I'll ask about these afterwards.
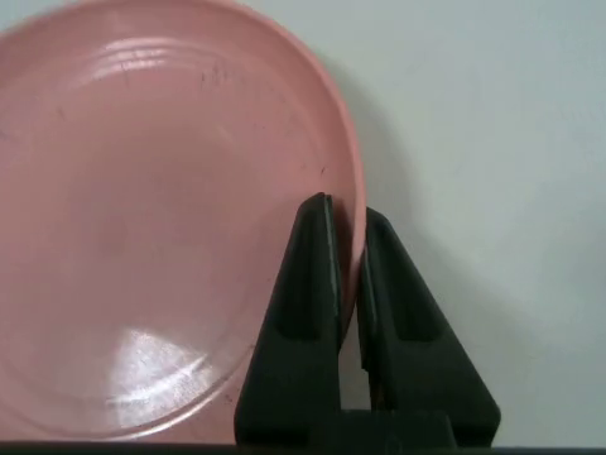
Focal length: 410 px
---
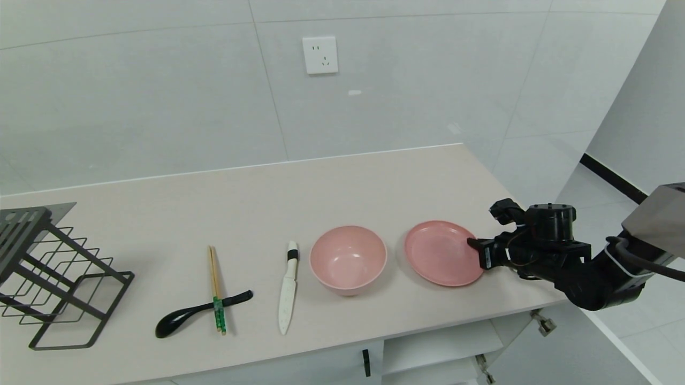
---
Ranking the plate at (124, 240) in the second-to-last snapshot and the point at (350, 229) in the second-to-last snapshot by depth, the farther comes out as the plate at (124, 240) in the second-to-last snapshot.
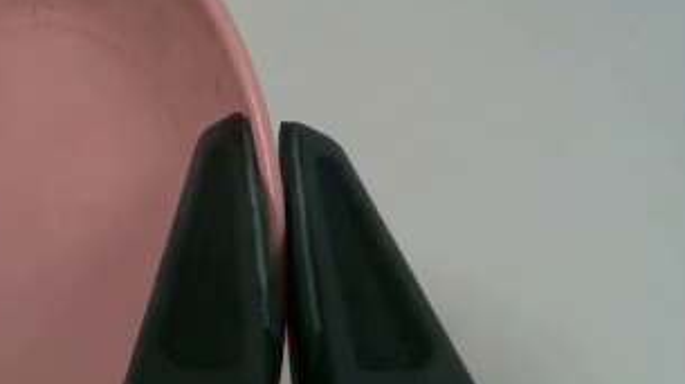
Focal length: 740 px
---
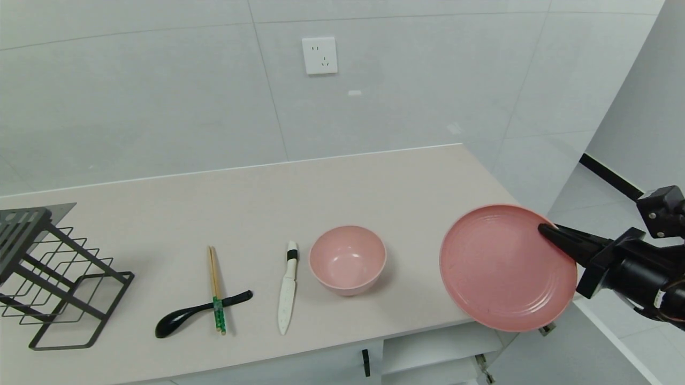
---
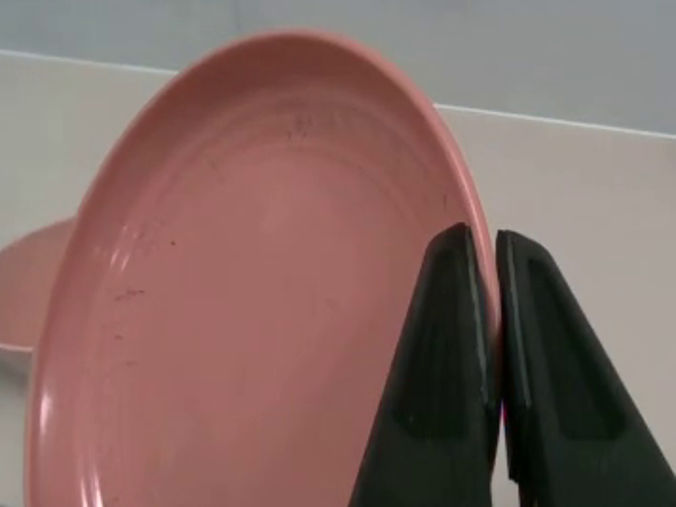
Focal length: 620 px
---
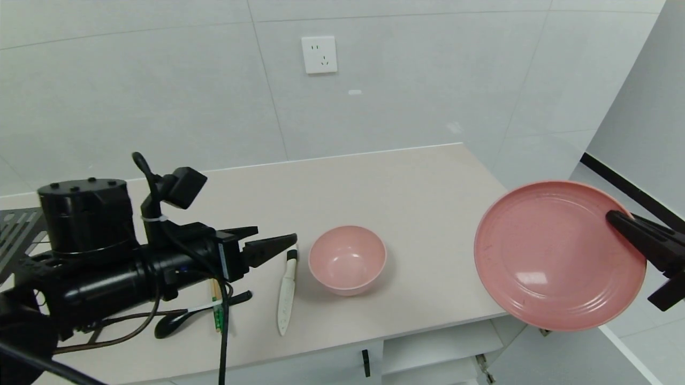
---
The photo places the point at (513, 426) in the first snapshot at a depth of 4.9 inches.
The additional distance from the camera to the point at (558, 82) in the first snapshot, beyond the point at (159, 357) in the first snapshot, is 1.3 inches.
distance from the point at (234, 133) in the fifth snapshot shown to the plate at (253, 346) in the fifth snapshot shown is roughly 2.4 inches
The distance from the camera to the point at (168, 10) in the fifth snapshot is 33.1 inches.
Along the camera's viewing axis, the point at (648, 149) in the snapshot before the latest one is 25.7 inches out.
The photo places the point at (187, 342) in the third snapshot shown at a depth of 3.2 inches.
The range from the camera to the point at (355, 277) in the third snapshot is 3.7 inches.
